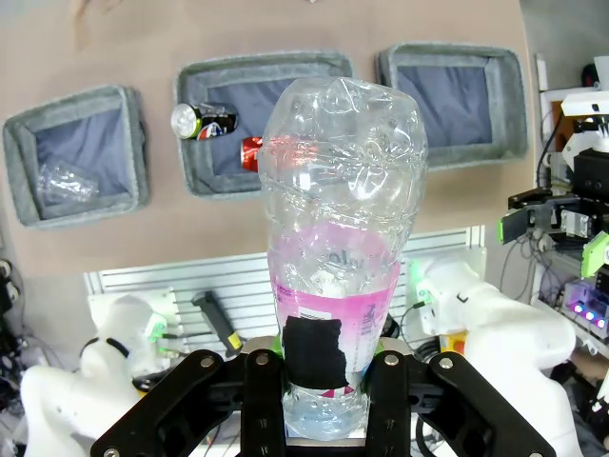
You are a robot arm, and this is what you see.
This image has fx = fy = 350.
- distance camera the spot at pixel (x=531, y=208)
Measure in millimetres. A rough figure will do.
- 271 mm
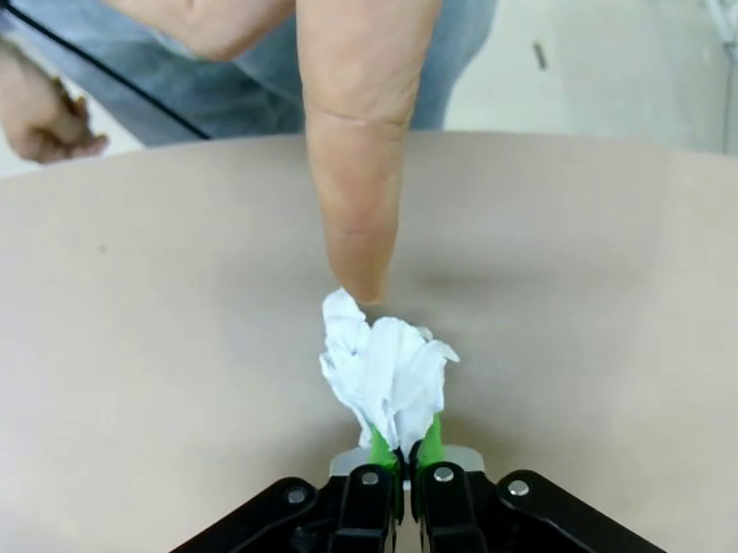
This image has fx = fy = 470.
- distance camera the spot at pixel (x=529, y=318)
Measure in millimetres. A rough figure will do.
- 170 mm
